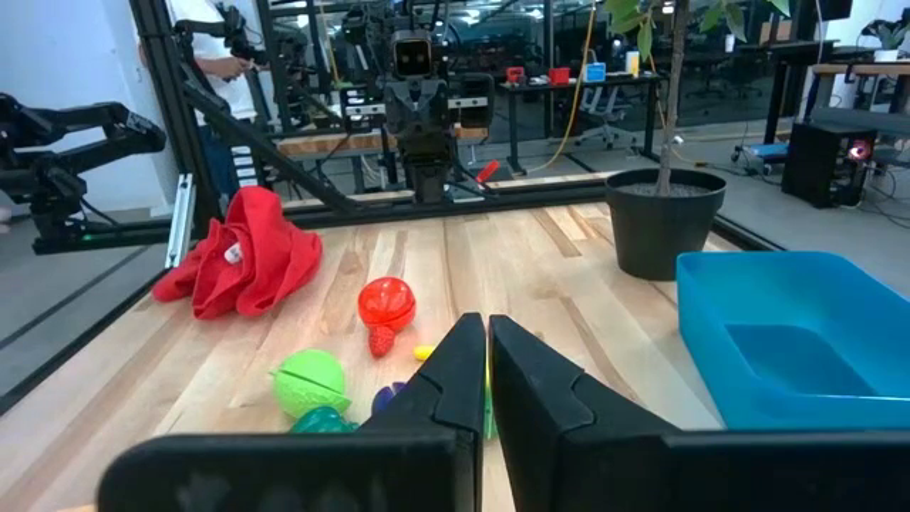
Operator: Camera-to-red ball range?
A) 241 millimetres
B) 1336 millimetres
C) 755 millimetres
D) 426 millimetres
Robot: D) 426 millimetres
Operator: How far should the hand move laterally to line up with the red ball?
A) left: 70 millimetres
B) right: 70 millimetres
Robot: A) left: 70 millimetres
